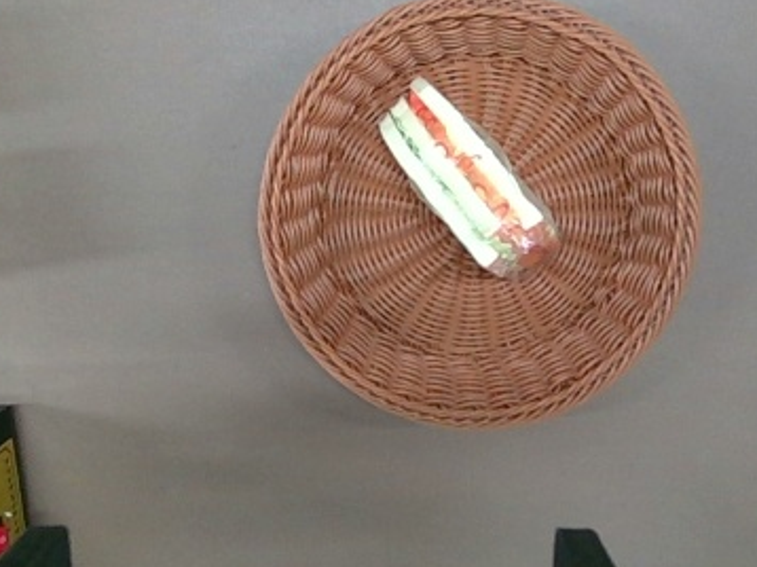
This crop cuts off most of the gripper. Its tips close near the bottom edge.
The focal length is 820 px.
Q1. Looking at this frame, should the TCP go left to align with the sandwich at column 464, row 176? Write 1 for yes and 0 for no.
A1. 0

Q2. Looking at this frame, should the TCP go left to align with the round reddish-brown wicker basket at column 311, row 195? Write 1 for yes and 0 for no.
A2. 1

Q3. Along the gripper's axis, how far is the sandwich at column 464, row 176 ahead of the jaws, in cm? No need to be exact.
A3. 35 centimetres

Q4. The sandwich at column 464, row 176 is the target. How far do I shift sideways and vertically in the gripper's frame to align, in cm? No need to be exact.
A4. right by 7 centimetres, up by 6 centimetres

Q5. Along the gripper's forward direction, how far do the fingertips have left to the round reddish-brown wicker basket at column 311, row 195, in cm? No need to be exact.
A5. 43 centimetres

